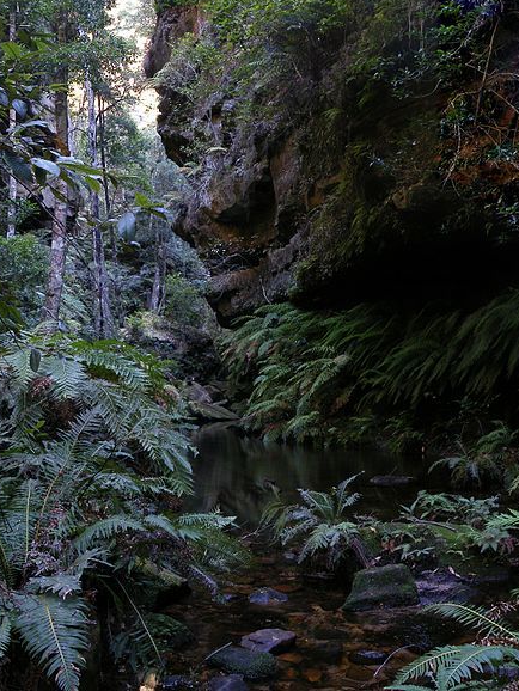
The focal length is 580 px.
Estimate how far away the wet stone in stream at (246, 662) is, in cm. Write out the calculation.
Endpoints: (208, 657), (276, 673)
Actual size ≈ 32.5 cm
Size in the image = √((276 − 208)² + (673 − 657)²) = 70 px
Depth = focal length × actual size ÷ size in the image = 580 × 32.5 ÷ 70 = 269.3 cm
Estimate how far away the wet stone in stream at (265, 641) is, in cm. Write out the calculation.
Endpoints: (242, 637), (294, 643)
Actual size ≈ 26.8 cm
Size in the image = √((294 − 242)² + (643 − 637)²) = 52 px
Depth = focal length × actual size ÷ size in the image = 580 × 26.8 ÷ 52 = 298.9 cm
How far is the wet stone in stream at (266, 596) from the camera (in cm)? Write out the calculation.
Endpoints: (248, 596), (288, 596)
Actual size ≈ 24.8 cm
Size in the image = 288 − 248 = 40 px
Depth = focal length × actual size ÷ size in the image = 580 × 24.8 ÷ 40 = 359.6 cm
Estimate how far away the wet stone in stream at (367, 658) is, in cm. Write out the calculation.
Endpoints: (350, 655), (387, 658)
Actual size ≈ 18.2 cm
Size in the image = √((387 − 350)² + (658 − 655)²) = 37 px
Depth = focal length × actual size ÷ size in the image = 580 × 18.2 ÷ 37 = 285.3 cm
